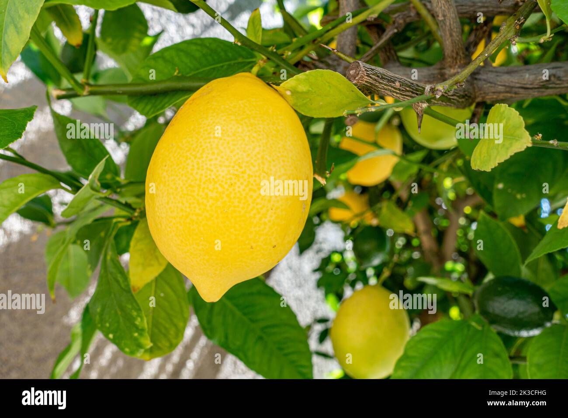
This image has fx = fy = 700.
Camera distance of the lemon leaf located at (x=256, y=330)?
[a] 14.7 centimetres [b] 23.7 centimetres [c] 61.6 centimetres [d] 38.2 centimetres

[d]

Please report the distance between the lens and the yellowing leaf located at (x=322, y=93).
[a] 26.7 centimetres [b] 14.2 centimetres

[a]

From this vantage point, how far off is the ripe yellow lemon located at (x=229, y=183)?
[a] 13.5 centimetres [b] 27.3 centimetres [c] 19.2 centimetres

[b]

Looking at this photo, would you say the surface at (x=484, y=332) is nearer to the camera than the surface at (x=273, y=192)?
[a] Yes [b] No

[b]

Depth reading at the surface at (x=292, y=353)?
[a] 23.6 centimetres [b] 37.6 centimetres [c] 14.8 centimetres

[b]

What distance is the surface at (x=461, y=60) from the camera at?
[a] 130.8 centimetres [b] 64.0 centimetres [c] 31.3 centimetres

[c]

